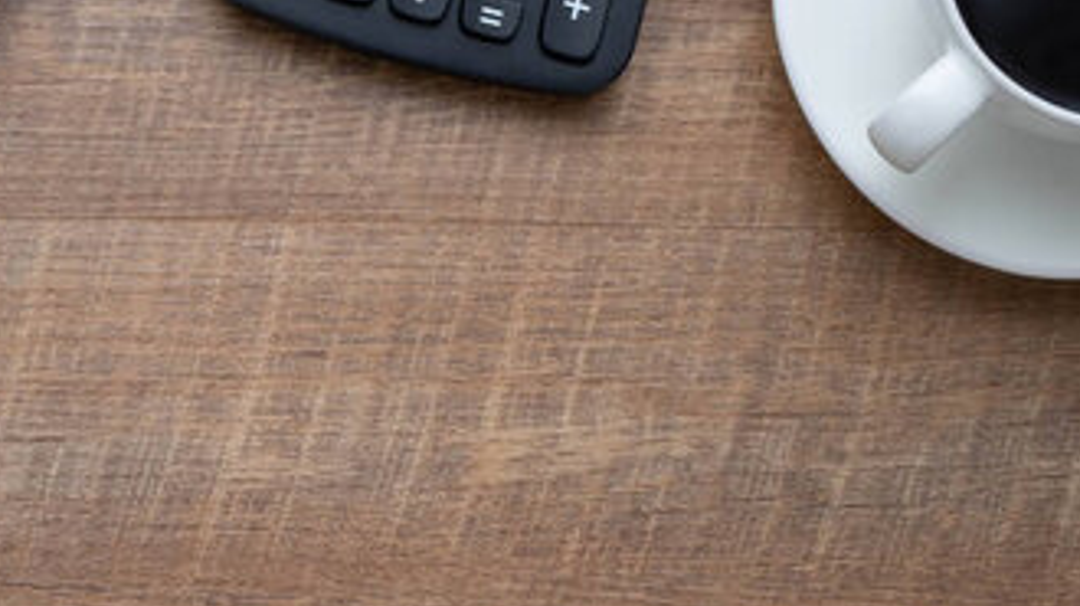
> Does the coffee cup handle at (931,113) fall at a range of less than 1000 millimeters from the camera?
Yes.
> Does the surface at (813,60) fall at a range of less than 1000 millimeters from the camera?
Yes.
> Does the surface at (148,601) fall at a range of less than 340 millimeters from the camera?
No.
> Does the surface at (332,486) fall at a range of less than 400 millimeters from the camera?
No.
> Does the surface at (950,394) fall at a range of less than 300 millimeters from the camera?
No.
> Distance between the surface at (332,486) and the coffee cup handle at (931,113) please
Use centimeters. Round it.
approx 15 centimeters
